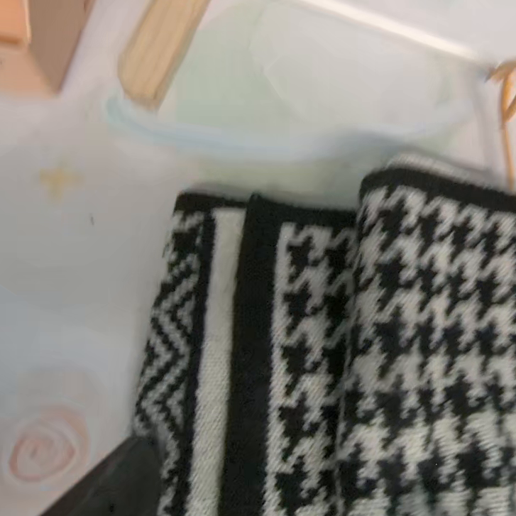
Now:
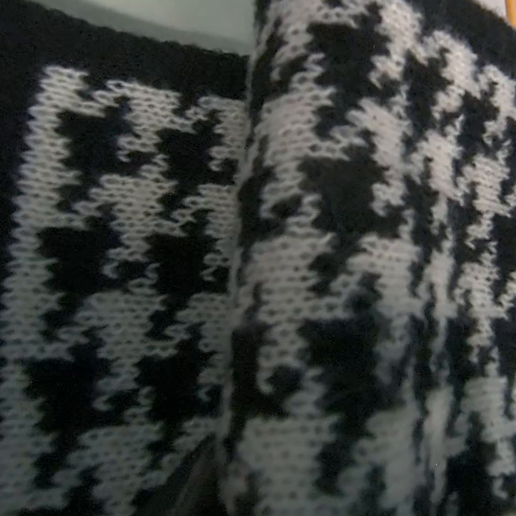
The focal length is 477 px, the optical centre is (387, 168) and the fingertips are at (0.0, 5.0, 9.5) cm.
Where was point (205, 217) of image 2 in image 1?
[345, 285]
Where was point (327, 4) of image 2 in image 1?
[384, 199]
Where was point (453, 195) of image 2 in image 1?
[448, 271]
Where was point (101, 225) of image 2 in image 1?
[304, 290]
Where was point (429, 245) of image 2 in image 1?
[430, 294]
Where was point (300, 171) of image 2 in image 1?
[373, 267]
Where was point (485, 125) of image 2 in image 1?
[465, 237]
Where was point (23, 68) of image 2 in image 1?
[274, 227]
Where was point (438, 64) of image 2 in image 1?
[434, 215]
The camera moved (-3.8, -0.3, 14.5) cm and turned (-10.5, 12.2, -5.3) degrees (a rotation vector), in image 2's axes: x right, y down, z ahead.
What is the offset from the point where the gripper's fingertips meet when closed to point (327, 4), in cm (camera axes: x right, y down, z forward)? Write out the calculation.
Same point in image 1: (384, 199)
Lens distortion: small, but non-square pixels can throw off triangulation
Estimated depth ≈ 9.3 cm
Right of the camera ≈ -1.2 cm
Down from the camera ≈ -3.0 cm
From the fingertips = (right, down, depth) − fingertips = (-1.2, -3.0, 9.3) − (0.0, 5.0, 9.5) = (-1.2, -8.0, -0.2) cm
If I closed now, would that point be between the fingertips? no
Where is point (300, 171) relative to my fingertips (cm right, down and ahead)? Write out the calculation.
Same point in image 1: (373, 267)
Lens distortion: small, but non-square pixels can throw off triangulation
Estimated depth ≈ 8.4 cm
Right of the camera = (x − centre x) × depth ÷ focal length = (300 − 387) × 8.4 ÷ 477 = -1.5 cm
Down from the camera = (y − centre y) × depth ÷ focal length = (171 − 168) × 8.4 ÷ 477 = 0.1 cm
From the fingertips = (right, down, depth) − fingertips = (-1.5, 0.1, 8.4) − (0.0, 5.0, 9.5) = (-1.5, -4.9, -1.1) cm
If I closed now, would that point be between the fingertips? no
